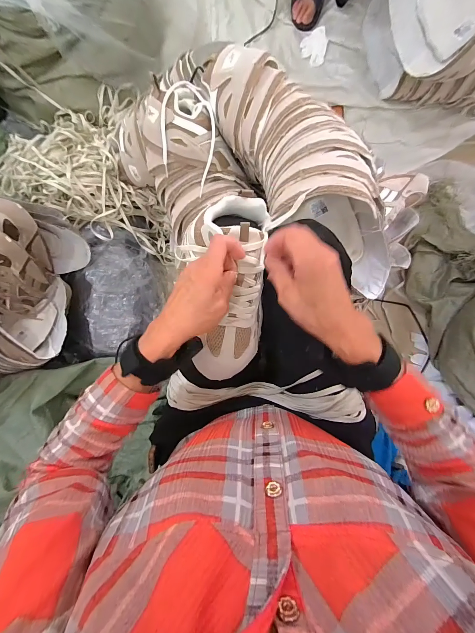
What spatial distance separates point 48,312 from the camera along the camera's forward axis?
67.7cm

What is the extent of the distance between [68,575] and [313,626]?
6.26 inches

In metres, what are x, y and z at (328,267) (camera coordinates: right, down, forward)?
(0.082, -0.044, 0.241)

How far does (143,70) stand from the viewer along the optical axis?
755mm

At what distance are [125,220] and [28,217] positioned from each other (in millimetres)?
220

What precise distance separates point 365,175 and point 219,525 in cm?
41.3

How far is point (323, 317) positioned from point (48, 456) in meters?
0.301

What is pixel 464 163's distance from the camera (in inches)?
29.25

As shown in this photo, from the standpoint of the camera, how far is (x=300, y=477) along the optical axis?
21.0cm

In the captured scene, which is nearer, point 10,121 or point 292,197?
point 292,197

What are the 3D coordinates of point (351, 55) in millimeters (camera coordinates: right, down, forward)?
(313, -715, 736)

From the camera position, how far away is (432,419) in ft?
0.833

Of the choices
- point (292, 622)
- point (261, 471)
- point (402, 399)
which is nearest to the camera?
point (292, 622)

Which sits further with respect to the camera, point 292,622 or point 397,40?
point 397,40

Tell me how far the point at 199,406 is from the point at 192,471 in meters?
0.194

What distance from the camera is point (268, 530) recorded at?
18.2 centimetres

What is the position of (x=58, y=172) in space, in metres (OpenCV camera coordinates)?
(-0.452, -0.364, 0.679)

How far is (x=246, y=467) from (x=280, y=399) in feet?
0.595

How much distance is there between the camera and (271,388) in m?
0.405

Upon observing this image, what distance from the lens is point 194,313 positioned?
10.86 inches

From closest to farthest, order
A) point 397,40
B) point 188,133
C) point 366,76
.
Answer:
point 188,133, point 397,40, point 366,76

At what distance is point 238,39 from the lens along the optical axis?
801mm
